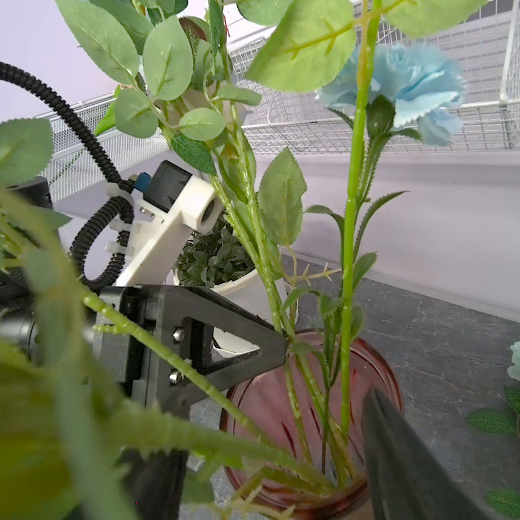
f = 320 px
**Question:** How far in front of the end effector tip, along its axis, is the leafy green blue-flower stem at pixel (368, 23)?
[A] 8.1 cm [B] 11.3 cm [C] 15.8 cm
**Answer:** [A]

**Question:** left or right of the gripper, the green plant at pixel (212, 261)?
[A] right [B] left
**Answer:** [B]

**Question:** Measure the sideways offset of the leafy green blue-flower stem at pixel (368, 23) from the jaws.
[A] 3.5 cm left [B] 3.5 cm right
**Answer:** [B]

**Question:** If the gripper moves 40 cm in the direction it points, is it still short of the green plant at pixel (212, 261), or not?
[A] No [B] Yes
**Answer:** [A]

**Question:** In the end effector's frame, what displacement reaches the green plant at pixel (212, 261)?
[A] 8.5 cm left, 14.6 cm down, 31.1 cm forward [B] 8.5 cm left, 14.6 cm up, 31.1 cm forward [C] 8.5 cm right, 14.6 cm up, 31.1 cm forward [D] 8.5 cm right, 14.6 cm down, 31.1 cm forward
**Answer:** [A]

